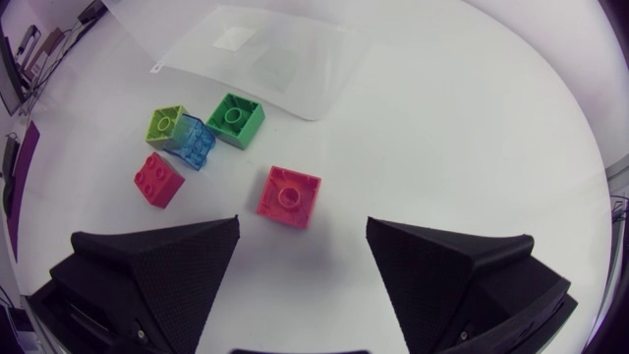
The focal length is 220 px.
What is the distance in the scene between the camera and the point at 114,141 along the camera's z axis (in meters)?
0.180

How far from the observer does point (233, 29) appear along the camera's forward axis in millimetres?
223

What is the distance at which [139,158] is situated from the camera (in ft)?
0.558

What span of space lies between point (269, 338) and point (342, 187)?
0.397 feet

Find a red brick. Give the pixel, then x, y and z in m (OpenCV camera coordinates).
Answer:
[289, 196], at (-0.010, 0.019, 0.136)

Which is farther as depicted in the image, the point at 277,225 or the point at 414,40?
the point at 414,40

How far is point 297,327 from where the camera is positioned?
12.2 centimetres

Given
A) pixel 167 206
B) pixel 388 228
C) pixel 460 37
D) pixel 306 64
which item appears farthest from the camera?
pixel 460 37

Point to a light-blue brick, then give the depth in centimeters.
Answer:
[189, 145], 14.2 centimeters

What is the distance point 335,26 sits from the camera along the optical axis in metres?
0.217

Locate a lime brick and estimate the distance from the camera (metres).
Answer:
[165,124], 0.161 metres

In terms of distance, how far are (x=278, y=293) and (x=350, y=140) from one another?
122 mm

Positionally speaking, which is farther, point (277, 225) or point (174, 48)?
point (174, 48)

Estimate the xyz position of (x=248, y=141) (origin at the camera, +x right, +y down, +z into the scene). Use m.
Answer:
(-0.042, -0.018, 0.161)

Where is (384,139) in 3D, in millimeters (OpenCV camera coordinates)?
(61, -21, 166)

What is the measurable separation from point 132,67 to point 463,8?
1.818 ft

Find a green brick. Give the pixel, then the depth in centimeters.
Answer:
(235,119), 16.2 centimeters

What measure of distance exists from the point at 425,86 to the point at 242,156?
0.178m

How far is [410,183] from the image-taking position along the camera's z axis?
0.501 feet

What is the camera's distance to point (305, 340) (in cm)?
11.8

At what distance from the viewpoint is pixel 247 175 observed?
160mm
